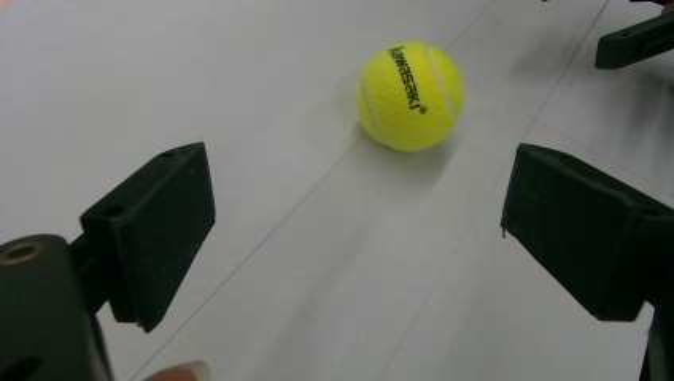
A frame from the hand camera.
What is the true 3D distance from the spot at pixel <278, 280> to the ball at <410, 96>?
12.4 centimetres
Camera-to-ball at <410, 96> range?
18.9 centimetres
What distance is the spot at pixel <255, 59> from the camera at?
27.3 centimetres
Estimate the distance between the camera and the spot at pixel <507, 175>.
23.9 centimetres
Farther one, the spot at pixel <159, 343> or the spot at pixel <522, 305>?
the spot at pixel <522, 305>
